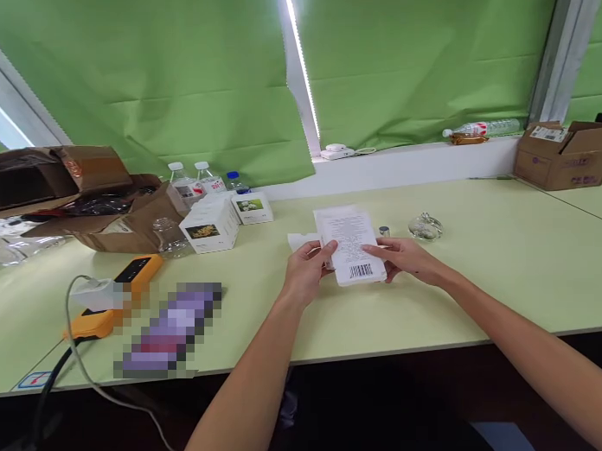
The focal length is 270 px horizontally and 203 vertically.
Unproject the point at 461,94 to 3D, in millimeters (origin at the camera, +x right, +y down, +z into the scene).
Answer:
(440, -471, 629)

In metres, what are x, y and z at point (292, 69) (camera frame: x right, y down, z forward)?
(-0.025, -0.525, 0.629)

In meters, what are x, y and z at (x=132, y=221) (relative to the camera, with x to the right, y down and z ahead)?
(-0.364, -0.017, 0.658)

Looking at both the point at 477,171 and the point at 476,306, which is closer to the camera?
the point at 476,306

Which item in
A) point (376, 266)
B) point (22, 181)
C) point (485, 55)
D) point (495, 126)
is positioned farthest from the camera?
point (22, 181)

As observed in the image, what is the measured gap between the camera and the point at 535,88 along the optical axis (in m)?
0.623

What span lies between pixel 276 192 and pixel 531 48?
893 millimetres

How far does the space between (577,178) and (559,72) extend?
384 mm

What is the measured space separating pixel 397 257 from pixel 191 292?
0.339 m

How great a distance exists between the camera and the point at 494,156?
68.1cm

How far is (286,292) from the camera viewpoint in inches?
16.35

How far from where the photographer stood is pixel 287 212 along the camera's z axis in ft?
2.547

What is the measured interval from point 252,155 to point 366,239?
483mm

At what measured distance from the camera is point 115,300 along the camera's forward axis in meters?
0.530

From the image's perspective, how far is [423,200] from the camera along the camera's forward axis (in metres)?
0.719

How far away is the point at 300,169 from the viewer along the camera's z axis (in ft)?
2.516

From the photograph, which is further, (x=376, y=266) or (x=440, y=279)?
(x=376, y=266)

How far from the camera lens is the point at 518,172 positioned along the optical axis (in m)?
0.688

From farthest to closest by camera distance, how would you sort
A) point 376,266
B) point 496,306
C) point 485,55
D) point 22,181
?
point 22,181
point 485,55
point 376,266
point 496,306

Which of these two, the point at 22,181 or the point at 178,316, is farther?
the point at 22,181

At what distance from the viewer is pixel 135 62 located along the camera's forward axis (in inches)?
24.41

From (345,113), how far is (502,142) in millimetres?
469

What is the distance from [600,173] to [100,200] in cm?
119.7
